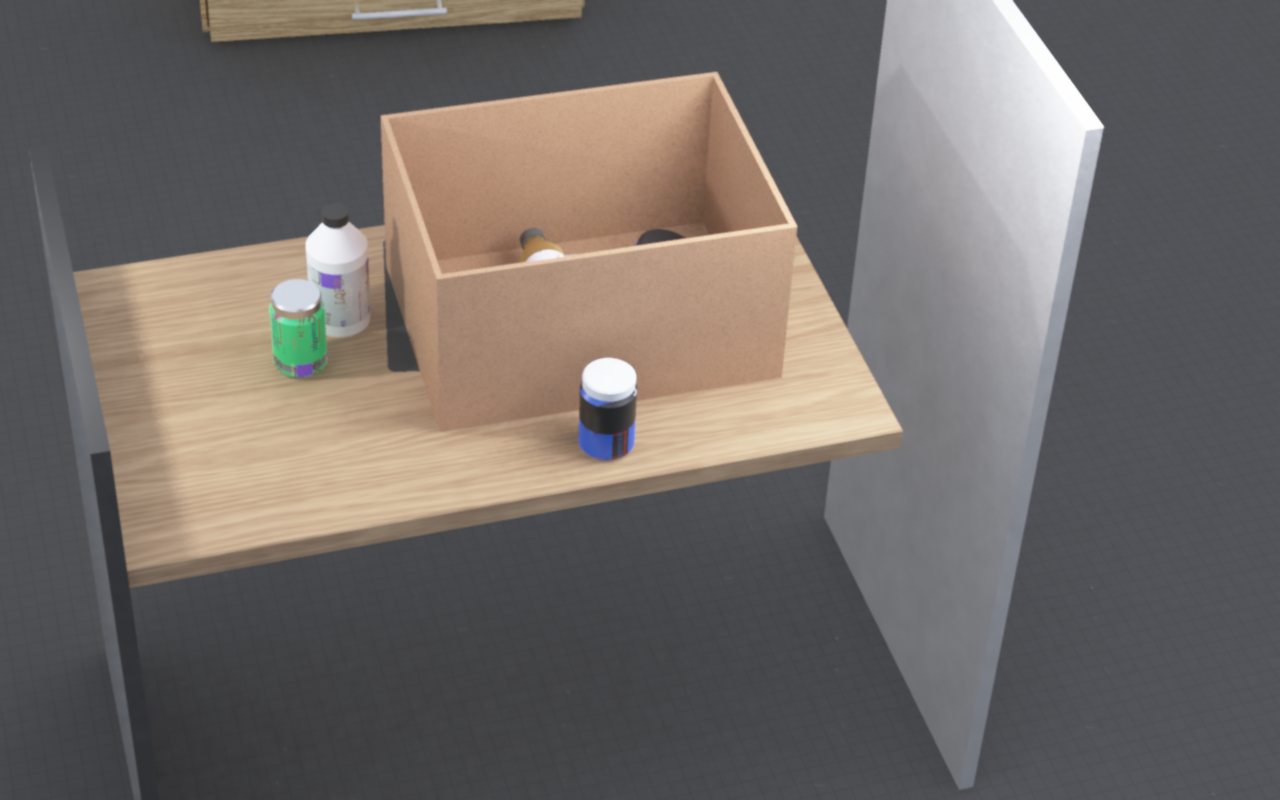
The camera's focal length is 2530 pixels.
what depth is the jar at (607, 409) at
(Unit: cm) 273cm or so.
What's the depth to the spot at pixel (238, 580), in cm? I'd say 355cm.
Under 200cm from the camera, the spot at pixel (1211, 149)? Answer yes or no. No.
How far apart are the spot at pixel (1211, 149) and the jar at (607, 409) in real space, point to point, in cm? roughly 201cm
